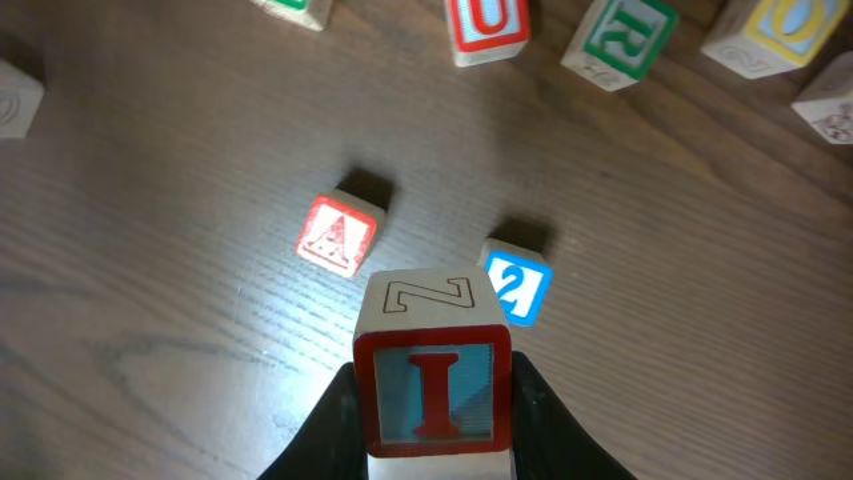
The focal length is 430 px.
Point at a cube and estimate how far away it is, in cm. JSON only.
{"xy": [431, 344], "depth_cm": 8.1}
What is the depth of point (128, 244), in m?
0.23
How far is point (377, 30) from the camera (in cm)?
20.4
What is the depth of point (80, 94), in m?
0.22
